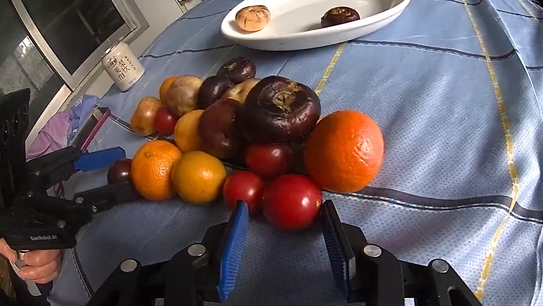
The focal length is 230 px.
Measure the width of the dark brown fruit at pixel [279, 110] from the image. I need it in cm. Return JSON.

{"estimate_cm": 4}

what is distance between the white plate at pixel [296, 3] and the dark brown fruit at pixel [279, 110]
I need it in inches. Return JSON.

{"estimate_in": 11}

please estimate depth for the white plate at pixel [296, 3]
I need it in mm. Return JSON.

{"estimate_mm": 321}

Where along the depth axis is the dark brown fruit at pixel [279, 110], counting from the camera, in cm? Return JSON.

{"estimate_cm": 12}

